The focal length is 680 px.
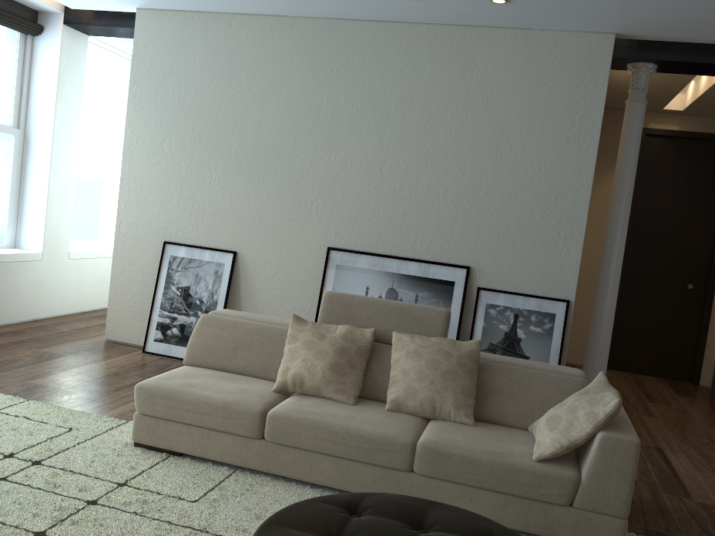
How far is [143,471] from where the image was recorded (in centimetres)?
342

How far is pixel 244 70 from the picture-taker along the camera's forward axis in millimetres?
5811

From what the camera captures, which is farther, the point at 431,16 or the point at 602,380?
the point at 431,16

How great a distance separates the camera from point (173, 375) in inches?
153

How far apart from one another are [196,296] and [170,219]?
745 millimetres

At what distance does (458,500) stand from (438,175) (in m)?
2.85

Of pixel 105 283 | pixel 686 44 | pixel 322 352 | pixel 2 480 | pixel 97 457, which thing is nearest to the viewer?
pixel 2 480

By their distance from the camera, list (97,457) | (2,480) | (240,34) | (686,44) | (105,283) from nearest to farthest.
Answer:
1. (2,480)
2. (97,457)
3. (686,44)
4. (240,34)
5. (105,283)

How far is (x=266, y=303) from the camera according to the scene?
230 inches

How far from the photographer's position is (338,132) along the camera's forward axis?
563 cm

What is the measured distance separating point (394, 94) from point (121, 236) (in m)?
2.76

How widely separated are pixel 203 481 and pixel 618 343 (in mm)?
5989

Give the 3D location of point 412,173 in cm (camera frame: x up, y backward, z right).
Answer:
(76, -549, 44)

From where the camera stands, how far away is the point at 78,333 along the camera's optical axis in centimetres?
643

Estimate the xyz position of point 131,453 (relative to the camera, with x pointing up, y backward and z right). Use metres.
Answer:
(-0.99, -3.64, -1.21)

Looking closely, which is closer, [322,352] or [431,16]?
[322,352]

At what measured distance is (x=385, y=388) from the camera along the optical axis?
389 centimetres

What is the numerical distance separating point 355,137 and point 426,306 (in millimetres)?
2061

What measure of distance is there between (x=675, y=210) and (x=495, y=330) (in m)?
3.73

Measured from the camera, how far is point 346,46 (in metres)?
5.58

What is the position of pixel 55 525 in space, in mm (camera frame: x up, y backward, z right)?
(-1053, -2781, -1236)

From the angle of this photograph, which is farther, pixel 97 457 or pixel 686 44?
pixel 686 44

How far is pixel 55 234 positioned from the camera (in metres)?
6.87
